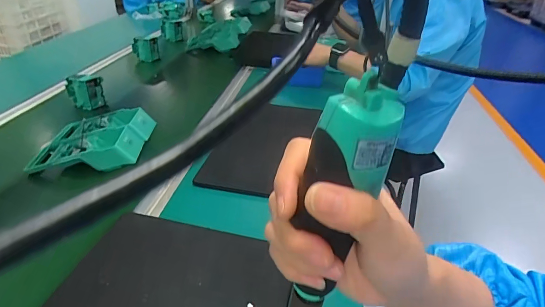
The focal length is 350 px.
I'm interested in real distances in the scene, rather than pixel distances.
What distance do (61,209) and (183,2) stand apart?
1.30 meters

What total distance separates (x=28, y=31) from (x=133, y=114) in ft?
5.17

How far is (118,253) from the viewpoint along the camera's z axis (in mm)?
417

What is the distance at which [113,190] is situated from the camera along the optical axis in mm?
699

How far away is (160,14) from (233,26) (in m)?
0.45

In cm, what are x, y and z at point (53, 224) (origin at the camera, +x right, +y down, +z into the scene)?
(-40.8, 13.2, 65.6)

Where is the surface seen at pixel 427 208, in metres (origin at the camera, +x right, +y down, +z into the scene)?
(0.963, 0.344, 2.186)

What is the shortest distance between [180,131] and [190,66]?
294 mm

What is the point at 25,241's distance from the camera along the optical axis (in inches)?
25.24

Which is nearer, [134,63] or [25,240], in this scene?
[25,240]

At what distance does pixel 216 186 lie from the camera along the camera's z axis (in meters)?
0.58

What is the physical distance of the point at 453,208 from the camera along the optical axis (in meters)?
2.17

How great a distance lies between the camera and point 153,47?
1.09 m

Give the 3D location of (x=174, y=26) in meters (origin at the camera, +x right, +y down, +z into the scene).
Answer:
(-0.351, -0.457, 1.264)

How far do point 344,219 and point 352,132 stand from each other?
0.134 feet

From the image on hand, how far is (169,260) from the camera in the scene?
40.6 cm

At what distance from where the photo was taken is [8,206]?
623 mm

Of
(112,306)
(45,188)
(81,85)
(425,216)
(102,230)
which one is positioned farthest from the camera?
(425,216)

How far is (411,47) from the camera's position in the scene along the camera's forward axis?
0.512ft

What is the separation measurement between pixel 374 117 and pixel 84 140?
0.65m

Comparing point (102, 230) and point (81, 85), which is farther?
point (81, 85)

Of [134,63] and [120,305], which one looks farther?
[134,63]

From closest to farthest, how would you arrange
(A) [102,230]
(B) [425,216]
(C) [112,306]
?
(C) [112,306] → (A) [102,230] → (B) [425,216]
